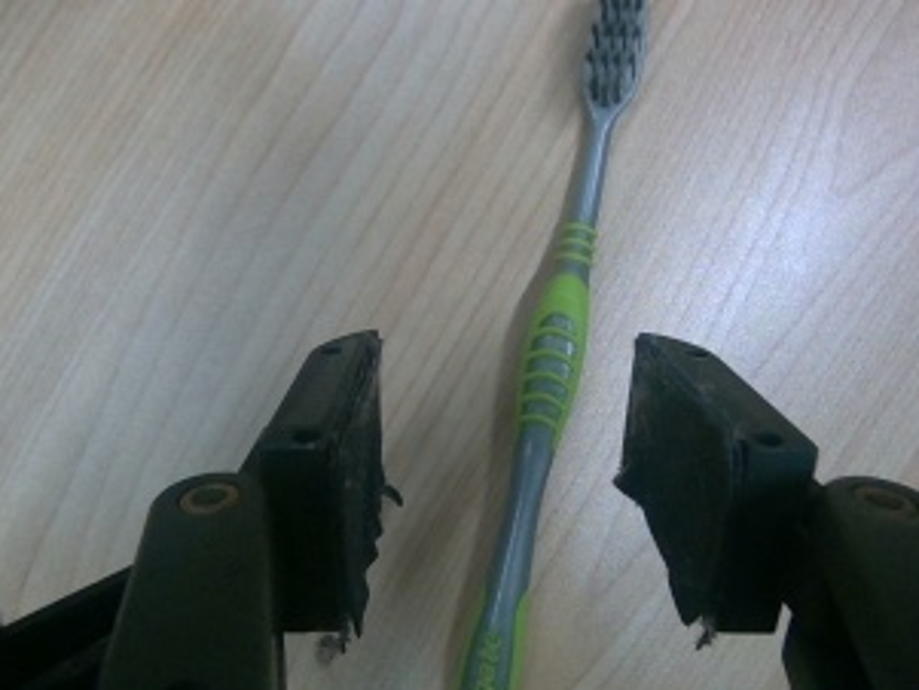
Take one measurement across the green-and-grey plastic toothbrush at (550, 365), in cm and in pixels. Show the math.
Physical size ≈ 1.3 cm
Opposite edges: (524, 360), (581, 372)
Apparent size = √((581 - 524)² + (372 - 360)²) = 58 px
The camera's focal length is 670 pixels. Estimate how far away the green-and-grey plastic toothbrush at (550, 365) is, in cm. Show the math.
Depth = focal length × physical size / apparent size = 670 × 1.3 / 58 = 15.0 cm
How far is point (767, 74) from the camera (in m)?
0.15
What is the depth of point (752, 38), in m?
0.15
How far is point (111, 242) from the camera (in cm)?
15.5
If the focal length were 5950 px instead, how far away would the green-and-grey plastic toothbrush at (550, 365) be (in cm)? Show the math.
Depth = focal length × physical size / apparent size = 5950 × 1.3 / 58 = 133.4 cm
